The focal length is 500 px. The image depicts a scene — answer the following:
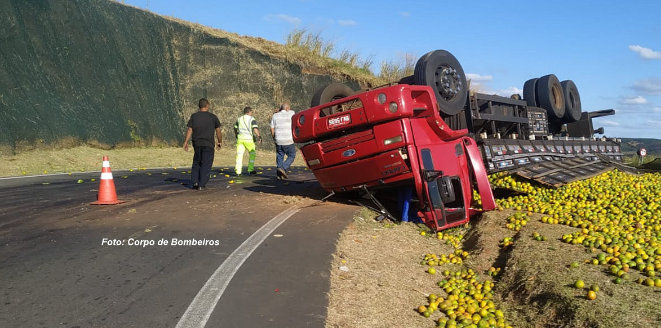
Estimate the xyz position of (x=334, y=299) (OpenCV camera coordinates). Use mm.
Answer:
(34, 1182, 4346)

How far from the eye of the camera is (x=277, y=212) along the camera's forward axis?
787 cm

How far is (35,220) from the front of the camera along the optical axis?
6.65 metres

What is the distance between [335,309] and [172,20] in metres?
24.4

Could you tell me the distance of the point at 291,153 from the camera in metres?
12.1

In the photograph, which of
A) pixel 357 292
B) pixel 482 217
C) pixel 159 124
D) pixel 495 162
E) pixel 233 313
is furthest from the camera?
pixel 159 124

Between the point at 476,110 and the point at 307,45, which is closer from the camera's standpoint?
the point at 476,110

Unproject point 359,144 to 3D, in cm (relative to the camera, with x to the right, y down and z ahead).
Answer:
(43, -29, 743)

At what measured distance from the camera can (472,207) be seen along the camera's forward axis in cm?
840

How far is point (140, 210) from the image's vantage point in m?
7.65

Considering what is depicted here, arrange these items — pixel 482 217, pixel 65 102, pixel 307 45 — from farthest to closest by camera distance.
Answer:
pixel 307 45 → pixel 65 102 → pixel 482 217

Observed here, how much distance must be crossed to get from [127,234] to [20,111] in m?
13.5

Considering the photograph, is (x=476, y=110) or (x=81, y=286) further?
(x=476, y=110)

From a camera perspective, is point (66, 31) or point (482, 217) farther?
point (66, 31)

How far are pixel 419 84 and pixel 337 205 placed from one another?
102 inches

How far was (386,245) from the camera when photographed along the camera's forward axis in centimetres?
662

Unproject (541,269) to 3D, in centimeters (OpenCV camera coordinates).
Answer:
(225, 113, 533)

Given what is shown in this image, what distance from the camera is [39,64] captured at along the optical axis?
18.3m

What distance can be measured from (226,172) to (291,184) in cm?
364

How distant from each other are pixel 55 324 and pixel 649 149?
87.9 ft

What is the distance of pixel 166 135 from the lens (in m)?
22.9

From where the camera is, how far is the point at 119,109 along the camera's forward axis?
2085 centimetres

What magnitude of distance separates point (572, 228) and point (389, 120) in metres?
3.06
